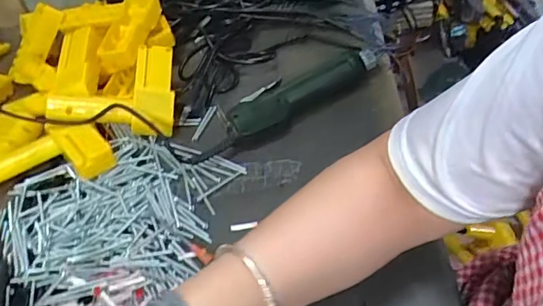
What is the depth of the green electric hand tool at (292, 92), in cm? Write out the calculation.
Edge pixels: (233, 126), (374, 53)
Physical span parallel to the image plane ≈ 19.4 cm
Span in pixels = √((374 − 233)² + (126 − 53)²) = 159 px
Focal length ≈ 490 px
Distance = focal length × physical span / span in pixels = 490 × 19.4 / 159 = 59.8 cm
